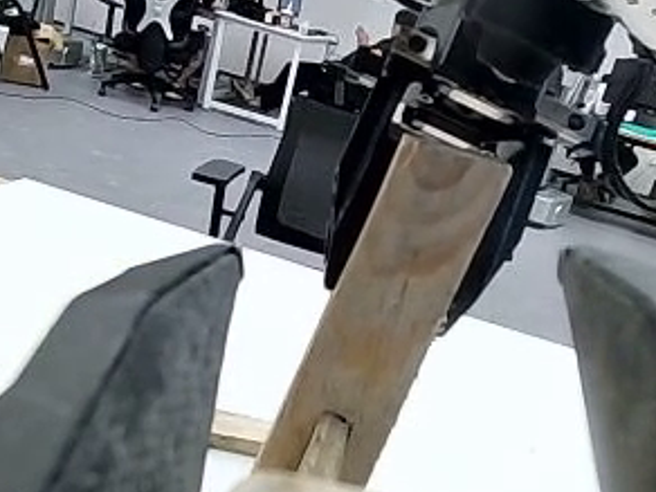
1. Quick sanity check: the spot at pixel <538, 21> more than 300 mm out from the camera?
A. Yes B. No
B.
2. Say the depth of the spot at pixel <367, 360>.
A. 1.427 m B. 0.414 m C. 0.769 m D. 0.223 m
D.
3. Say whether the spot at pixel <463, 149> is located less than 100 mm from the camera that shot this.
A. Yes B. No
B.
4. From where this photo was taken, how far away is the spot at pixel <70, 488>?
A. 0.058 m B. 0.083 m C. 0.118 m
A.
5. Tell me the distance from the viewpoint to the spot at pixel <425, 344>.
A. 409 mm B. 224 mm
B.
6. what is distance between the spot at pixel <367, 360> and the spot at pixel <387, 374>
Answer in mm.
8 mm
